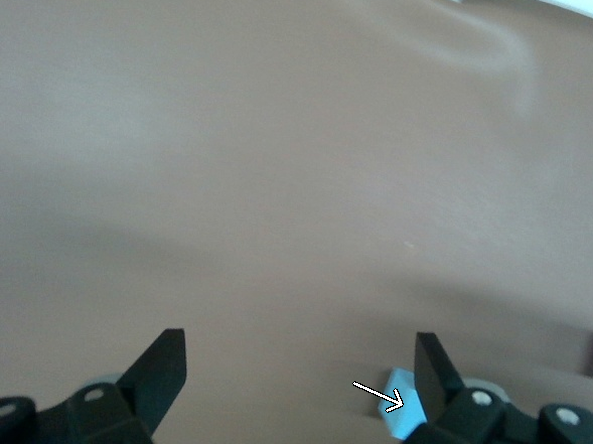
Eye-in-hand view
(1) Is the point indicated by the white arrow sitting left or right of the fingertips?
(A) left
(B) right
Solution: B
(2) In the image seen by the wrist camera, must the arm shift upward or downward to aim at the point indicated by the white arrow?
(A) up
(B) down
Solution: B
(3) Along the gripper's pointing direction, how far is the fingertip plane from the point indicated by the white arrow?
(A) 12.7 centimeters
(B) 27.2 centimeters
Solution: B
